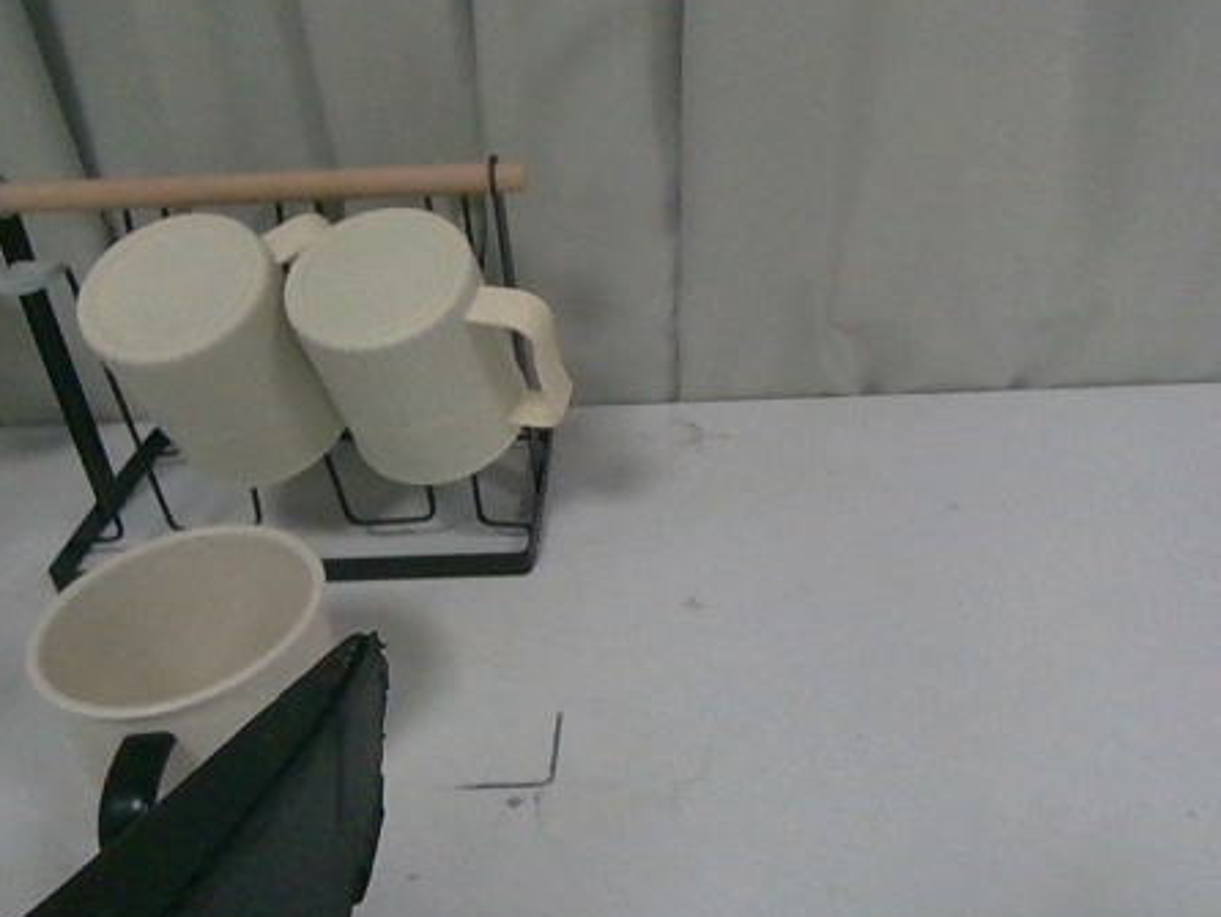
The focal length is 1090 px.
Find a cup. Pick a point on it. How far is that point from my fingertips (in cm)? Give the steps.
Where the fingertips would meet: pixel (782, 641), depth ≈ 10.0 cm
Cup: pixel (401, 327), depth ≈ 40.9 cm
Forward = object depth - fingertip depth = 40.9 - 10.0 = 30.9 cm
Right of the fingertips ≈ -11.9 cm
Down from the fingertips ≈ -4.9 cm
Distance = √(forward² + right² + down²) = √(30.9² + (-11.9)² + (-4.9)²) = 33.5 cm
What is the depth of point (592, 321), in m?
0.603
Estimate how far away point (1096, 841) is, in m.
0.383
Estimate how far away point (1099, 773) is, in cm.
40.9
